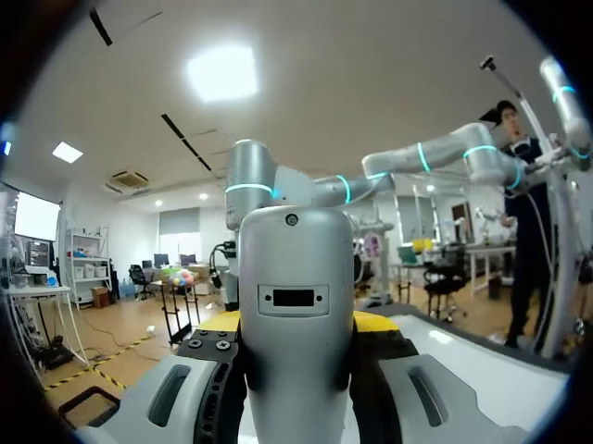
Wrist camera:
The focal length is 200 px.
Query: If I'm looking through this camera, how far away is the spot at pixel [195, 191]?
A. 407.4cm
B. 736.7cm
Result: A. 407.4cm
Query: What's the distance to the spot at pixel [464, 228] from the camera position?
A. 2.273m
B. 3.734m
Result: B. 3.734m
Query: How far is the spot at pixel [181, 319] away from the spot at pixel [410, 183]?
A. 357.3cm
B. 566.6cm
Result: B. 566.6cm
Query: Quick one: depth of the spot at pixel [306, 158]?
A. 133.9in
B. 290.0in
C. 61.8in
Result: A. 133.9in
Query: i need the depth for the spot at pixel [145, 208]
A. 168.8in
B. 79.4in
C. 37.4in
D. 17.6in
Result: A. 168.8in
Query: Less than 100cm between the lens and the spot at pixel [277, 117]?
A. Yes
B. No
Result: B. No
